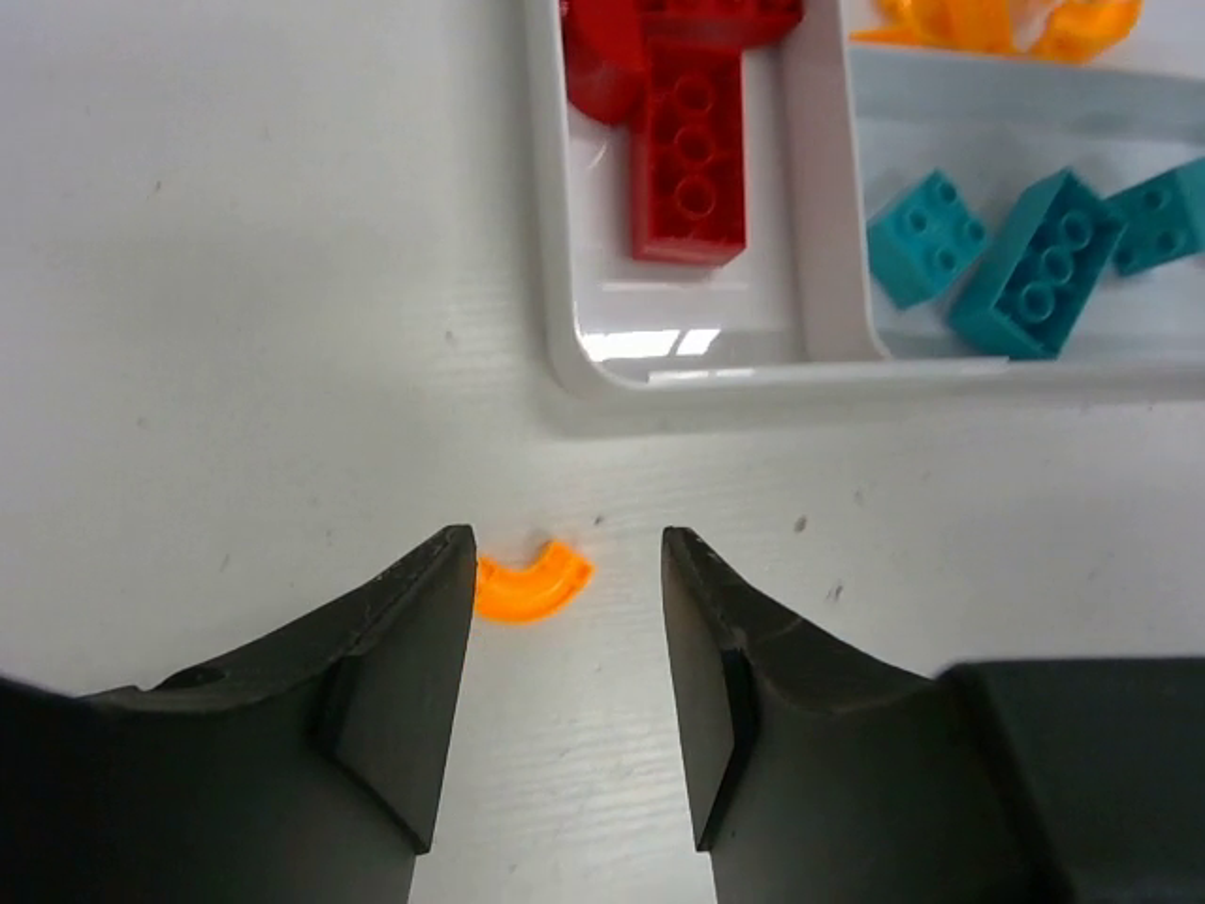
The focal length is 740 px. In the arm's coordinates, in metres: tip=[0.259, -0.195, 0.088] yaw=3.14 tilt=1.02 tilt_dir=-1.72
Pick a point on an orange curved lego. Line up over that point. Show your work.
Orange curved lego: at (516, 597)
Going straight down, the gripper lands at: (528, 544)
Error right in the picture: about -0.004 m
Error up in the picture: about -0.016 m
Picture right, in the arm's axes = (cos(yaw), sin(yaw)) = (cos(3.14), sin(3.14)) = (-1.000, 0.002)
Picture up, in the arm's axes = (-sin(yaw), cos(yaw)) = (-0.002, -1.000)
Move = error right * picture right + error up * picture up = -0.004 * (-1.000, 0.002) + (-0.016) * (-0.002, -1.000) = (0.004, 0.016) m
New position = tip + move = (0.259, -0.195) + (0.004, 0.016) = (0.263, -0.179) m
Distance to move = sqrt(0.004^2 + 0.016^2) = 0.016 m
Lined up before the move (within 0.02 m)? 0.016 < 0.02, so yes
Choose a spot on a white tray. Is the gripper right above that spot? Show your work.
White tray: at (848, 123)
Going straight down, the gripper lands at: (528, 544)
Error right in the picture: about 0.089 m
Error up in the picture: about 0.124 m
Picture right, in the arm's axes = (cos(yaw), sin(yaw)) = (cos(3.14), sin(3.14)) = (-1.000, 0.002)
Picture up, in the arm's axes = (-sin(yaw), cos(yaw)) = (-0.002, -1.000)
Move = error right * picture right + error up * picture up = 0.089 * (-1.000, 0.002) + 0.124 * (-0.002, -1.000) = (-0.089, -0.124) m
New position = tip + move = (0.259, -0.195) + (-0.089, -0.124) = (0.170, -0.319) m
Distance to move = sqrt((-0.089)^2 + (-0.124)^2) = 0.153 m
Lined up (within 0.02 m)? 0.153 >= 0.02, so no
